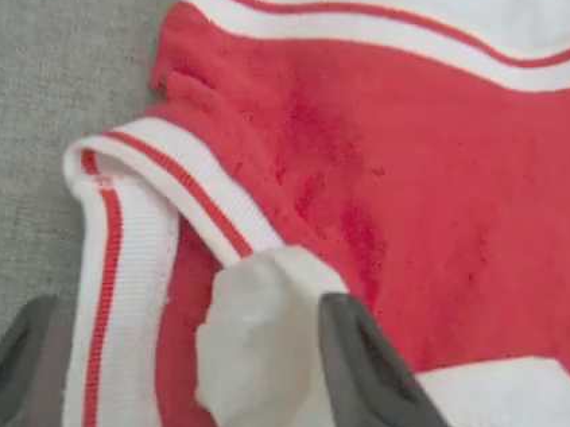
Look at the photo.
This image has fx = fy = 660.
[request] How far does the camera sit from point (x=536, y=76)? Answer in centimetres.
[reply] about 21.0 cm
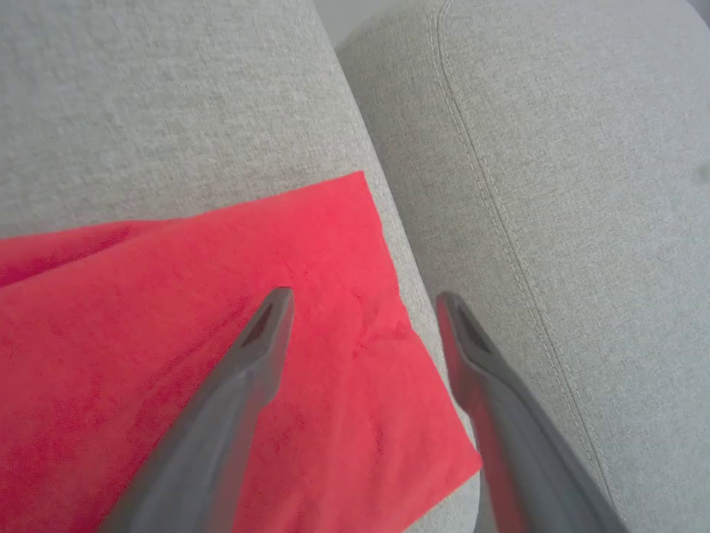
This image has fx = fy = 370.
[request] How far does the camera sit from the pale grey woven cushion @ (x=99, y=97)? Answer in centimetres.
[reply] about 12.0 cm
